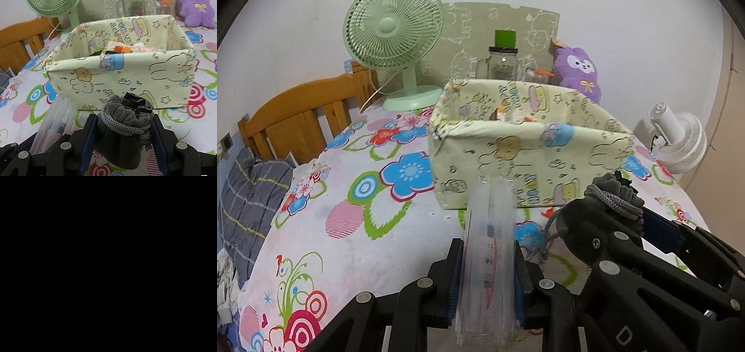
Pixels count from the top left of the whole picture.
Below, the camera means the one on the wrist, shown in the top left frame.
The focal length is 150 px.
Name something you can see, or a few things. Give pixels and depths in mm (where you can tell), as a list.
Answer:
- box (124, 75): 169 mm
- grey drawstring pouch (124, 127): 94 mm
- clear pouch (56, 122)

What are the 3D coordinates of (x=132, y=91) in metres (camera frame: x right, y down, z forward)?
(0.030, 0.004, 0.184)

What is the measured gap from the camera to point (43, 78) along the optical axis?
35.1 cm

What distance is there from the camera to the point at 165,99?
7.31 inches

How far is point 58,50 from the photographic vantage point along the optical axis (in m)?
0.216

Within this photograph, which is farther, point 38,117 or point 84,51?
point 84,51

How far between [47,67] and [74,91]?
0.162 ft

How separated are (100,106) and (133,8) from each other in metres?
0.366

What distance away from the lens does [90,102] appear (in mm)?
214

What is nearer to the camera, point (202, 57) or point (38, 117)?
point (38, 117)

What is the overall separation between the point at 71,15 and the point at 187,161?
0.566 m

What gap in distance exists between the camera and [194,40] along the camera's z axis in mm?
337

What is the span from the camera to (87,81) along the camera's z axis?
7.29 inches

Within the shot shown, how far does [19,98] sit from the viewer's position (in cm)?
31.1

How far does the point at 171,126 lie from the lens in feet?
0.590

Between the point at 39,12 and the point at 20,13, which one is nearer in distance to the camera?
the point at 39,12

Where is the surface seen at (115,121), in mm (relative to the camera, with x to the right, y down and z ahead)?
(5, 23, 97)

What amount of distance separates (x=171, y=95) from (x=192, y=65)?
52 millimetres
